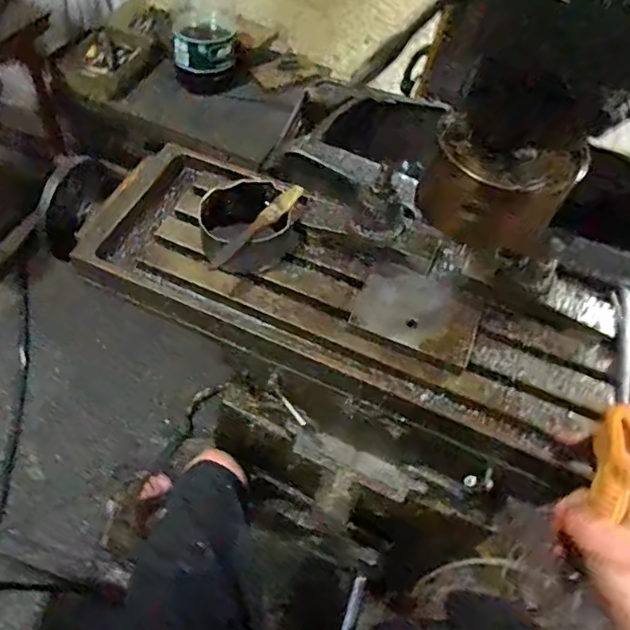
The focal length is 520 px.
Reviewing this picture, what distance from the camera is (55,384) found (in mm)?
1378

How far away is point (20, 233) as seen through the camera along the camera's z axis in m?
1.610

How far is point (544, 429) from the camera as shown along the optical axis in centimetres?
56.1

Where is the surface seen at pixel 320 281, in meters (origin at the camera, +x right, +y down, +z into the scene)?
(0.002, -0.040, 0.637)

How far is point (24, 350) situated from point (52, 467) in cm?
41.4

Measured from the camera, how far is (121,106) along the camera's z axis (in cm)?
145.5

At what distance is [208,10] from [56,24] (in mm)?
834

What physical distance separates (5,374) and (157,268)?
121.1 cm

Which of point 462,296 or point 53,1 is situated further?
point 53,1

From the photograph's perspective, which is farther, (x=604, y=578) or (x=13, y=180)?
(x=13, y=180)

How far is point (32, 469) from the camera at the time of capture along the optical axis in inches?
49.49

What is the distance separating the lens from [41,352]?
1446 millimetres

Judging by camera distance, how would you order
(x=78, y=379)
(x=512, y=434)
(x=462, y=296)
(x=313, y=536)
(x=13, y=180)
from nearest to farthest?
(x=512, y=434), (x=462, y=296), (x=313, y=536), (x=78, y=379), (x=13, y=180)

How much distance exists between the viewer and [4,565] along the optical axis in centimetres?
113.4

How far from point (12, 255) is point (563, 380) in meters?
1.627

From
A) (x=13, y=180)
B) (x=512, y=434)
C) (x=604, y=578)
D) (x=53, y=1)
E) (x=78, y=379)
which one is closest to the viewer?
(x=604, y=578)

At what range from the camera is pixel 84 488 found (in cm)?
125.5

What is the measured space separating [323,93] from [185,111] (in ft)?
2.822

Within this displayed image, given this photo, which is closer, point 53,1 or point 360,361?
point 360,361

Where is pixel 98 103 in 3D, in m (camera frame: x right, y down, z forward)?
(-0.632, -0.617, 1.453)

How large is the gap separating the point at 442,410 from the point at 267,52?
1.326 meters

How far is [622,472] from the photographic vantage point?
0.392 m

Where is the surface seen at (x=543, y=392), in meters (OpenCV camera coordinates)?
(0.229, 0.080, 0.588)
